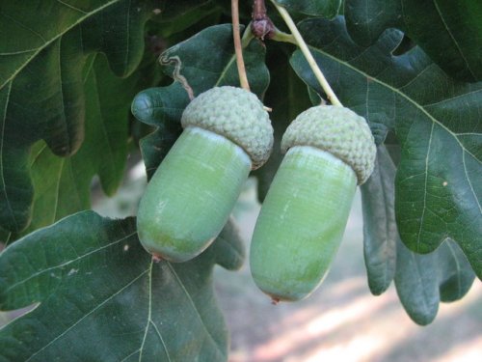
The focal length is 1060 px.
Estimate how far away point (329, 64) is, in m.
0.200
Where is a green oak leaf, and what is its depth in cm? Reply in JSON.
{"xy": [92, 153], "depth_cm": 23.9}
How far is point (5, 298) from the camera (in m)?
0.177
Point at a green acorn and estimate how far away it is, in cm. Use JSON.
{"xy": [309, 200], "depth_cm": 16.4}
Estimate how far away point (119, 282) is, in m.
0.193
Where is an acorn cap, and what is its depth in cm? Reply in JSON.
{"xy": [334, 136], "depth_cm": 17.0}
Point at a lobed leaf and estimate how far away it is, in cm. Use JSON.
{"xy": [190, 82], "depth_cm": 19.2}
